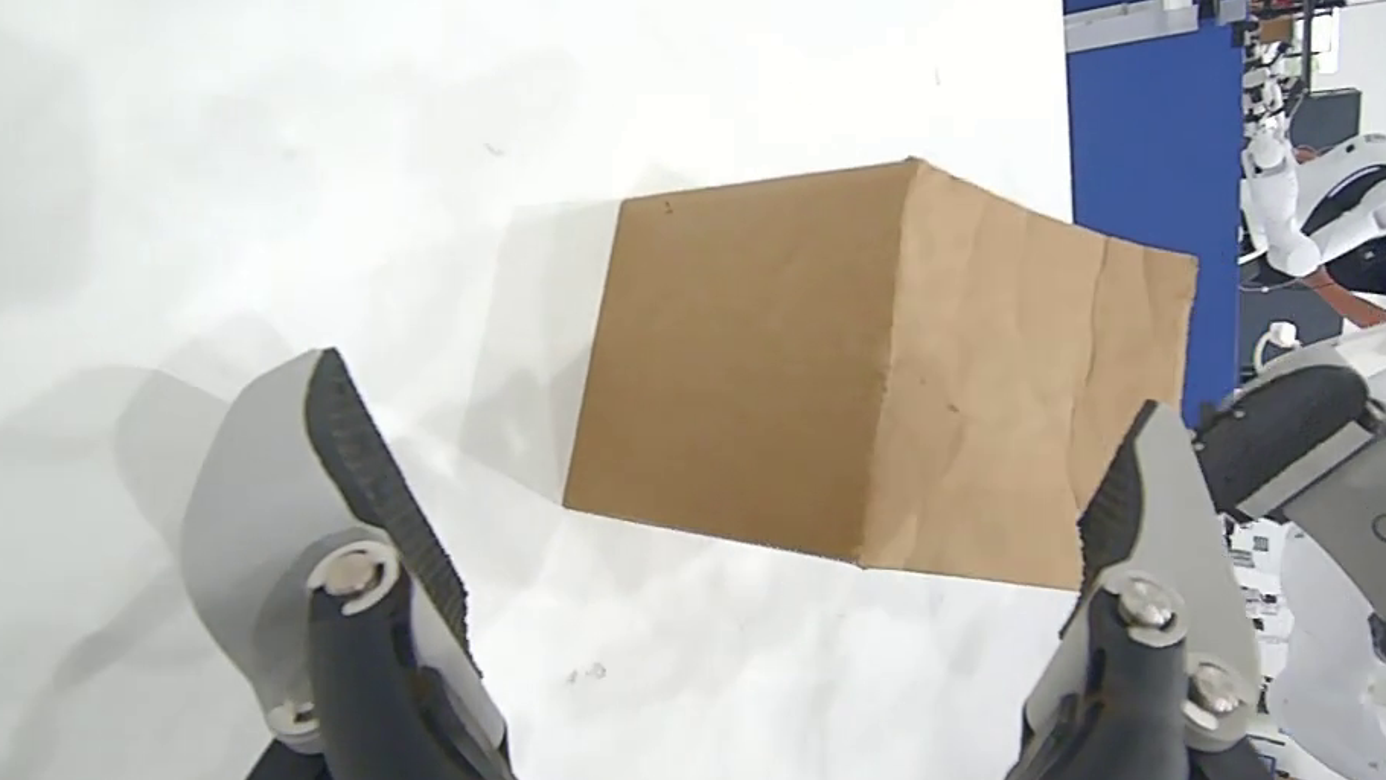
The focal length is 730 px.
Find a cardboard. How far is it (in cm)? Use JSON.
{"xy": [875, 364], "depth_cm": 13.7}
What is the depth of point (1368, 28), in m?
4.659
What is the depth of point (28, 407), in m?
0.095
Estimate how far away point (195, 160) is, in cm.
11.0
